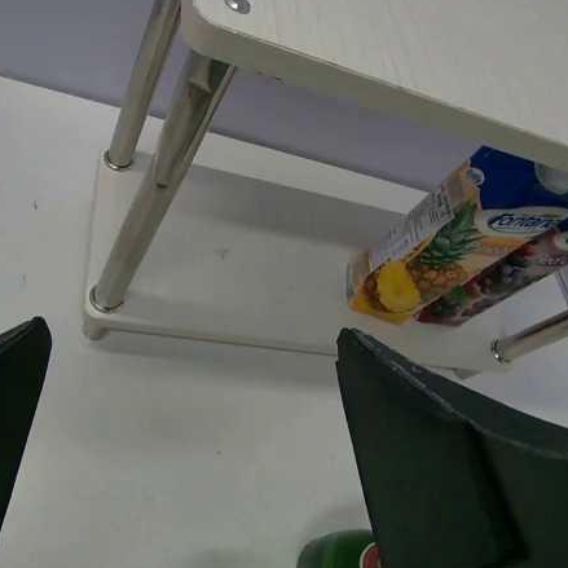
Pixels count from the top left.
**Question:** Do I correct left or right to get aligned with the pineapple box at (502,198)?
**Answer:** right

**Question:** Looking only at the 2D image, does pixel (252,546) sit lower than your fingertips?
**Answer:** yes

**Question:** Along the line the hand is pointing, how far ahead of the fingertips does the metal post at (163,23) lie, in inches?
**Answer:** 12.0 in

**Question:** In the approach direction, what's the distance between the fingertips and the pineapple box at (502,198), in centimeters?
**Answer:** 20.9 cm

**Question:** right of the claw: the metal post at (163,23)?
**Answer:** no

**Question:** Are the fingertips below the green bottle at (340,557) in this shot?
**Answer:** no

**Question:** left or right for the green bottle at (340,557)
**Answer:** right

